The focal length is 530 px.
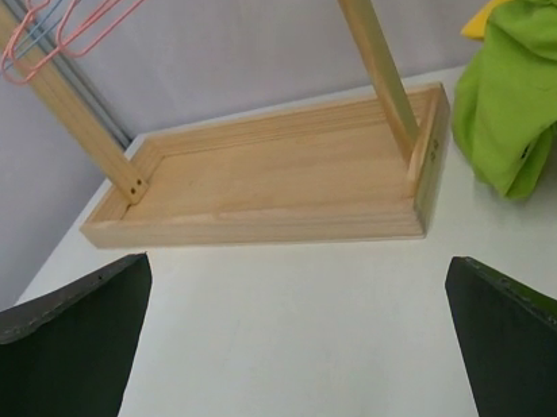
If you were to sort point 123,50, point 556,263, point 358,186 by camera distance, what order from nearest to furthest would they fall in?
point 556,263, point 358,186, point 123,50

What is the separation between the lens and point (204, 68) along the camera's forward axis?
1.01 metres

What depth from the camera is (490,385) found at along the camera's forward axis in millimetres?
119

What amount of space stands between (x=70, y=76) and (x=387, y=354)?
88.3 cm

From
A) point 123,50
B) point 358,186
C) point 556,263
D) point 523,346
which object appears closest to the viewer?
point 523,346

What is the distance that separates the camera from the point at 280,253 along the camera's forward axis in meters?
0.71

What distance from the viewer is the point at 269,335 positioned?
0.62 m

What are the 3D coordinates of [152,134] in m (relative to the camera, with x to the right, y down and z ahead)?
(-0.273, -0.162, 1.114)

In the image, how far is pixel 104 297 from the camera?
4.59 inches

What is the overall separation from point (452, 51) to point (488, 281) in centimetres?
78.8

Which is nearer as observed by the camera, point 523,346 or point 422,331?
point 523,346

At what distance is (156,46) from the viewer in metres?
1.01

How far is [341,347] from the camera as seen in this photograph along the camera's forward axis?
56.6 centimetres

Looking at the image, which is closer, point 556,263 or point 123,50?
point 556,263

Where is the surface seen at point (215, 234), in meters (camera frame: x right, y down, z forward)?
(-0.094, 0.037, 0.781)

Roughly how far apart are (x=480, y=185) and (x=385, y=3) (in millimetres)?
348

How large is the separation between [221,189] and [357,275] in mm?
338

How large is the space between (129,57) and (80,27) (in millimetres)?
113

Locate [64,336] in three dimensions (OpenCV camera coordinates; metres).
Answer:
(-0.041, 0.024, 0.101)

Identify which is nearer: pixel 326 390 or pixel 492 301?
pixel 492 301

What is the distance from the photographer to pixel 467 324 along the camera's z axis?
5.22 inches

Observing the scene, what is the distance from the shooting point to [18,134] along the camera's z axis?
3.182 ft

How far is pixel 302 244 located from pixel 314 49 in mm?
388
